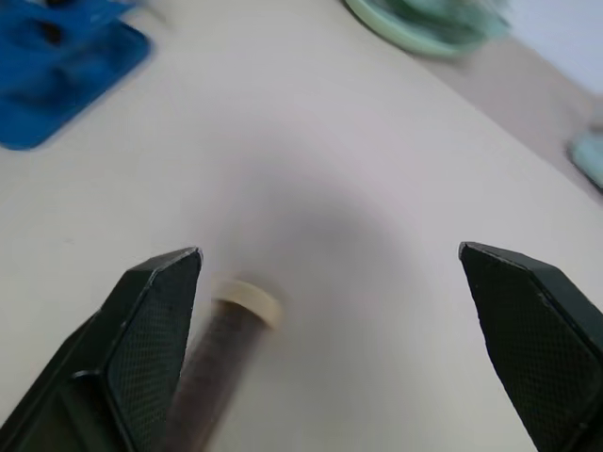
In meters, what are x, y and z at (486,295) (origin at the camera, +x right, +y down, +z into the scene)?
(0.045, 0.017, 0.088)

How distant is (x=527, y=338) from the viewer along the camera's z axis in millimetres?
72

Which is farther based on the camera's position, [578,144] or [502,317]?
[578,144]

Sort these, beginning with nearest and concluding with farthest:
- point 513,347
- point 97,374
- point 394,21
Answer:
point 97,374 → point 513,347 → point 394,21

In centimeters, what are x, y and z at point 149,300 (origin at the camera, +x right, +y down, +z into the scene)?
(-2.8, 1.4, 6.9)

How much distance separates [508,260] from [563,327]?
20 mm

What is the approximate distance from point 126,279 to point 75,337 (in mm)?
14

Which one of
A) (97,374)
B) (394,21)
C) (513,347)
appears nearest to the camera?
(97,374)

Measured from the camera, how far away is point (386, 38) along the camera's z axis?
1.258 ft

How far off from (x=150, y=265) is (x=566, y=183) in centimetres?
43.1

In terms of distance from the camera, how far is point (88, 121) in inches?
8.75

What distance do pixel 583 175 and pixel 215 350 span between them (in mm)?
430

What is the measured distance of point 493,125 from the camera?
1.253 feet

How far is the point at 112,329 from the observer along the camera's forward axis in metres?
0.061

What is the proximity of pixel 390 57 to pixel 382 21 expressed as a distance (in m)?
0.037

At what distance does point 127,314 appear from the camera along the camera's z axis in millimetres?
63

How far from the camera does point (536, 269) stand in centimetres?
7.3

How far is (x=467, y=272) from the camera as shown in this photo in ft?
0.321

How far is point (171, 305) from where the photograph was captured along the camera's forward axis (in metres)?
0.079

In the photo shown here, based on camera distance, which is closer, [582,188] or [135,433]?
[135,433]

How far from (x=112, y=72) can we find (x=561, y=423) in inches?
10.68

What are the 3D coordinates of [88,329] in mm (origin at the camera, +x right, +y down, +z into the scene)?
(-35, 18, 61)

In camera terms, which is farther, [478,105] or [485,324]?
[478,105]
